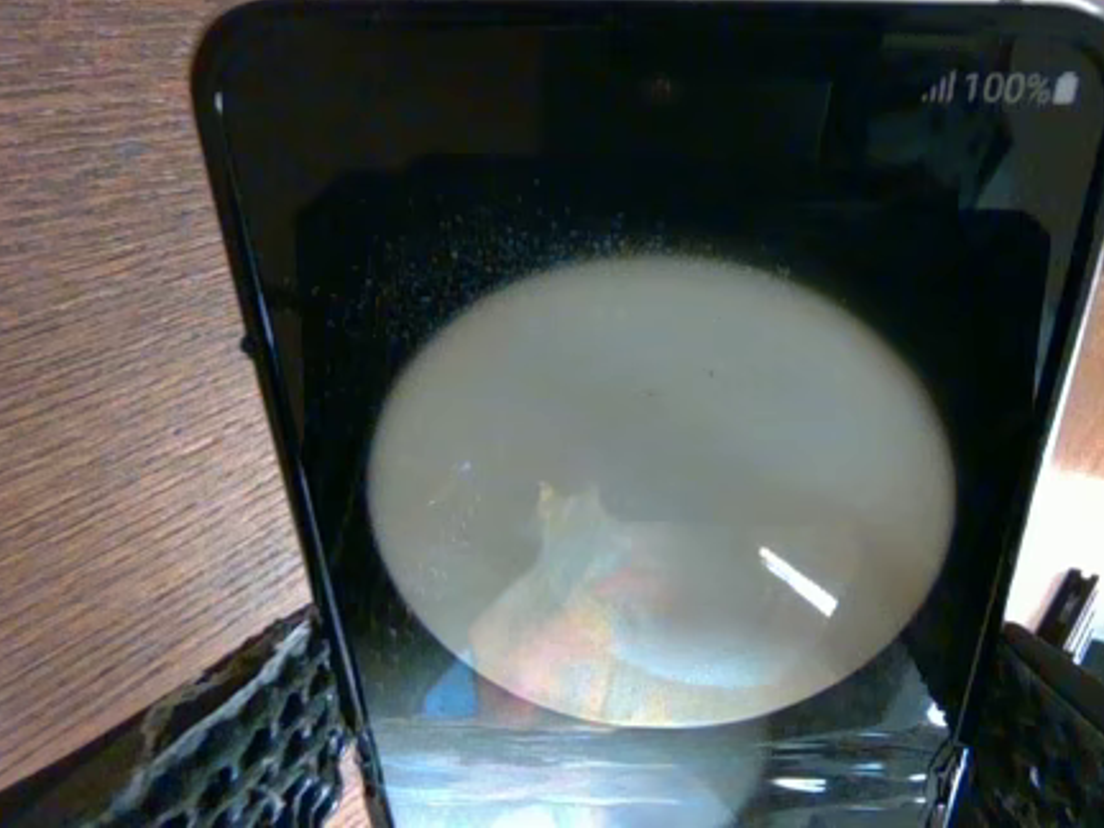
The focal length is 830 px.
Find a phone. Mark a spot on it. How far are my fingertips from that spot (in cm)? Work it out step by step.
Where the fingertips would meet: pixel (665, 663), depth ≈ 9.5 cm
Phone: pixel (663, 236), depth ≈ 7.2 cm
Ahead = object depth - fingertip depth = 7.2 - 9.5 = -2.3 cm
Right of the fingertips ≈ 0.0 cm
Down from the fingertips ≈ -4.5 cm
Distance = sqrt(ahead^2 + right^2 + down^2) = sqrt((-2.3)^2 + 0.0^2 + (-4.5)^2) = 5.1 cm
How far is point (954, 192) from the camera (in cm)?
6.9
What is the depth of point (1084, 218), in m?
0.073
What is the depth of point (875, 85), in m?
0.065
